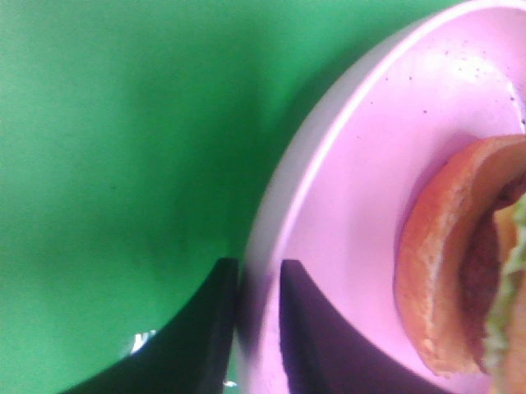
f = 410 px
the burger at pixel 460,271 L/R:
right
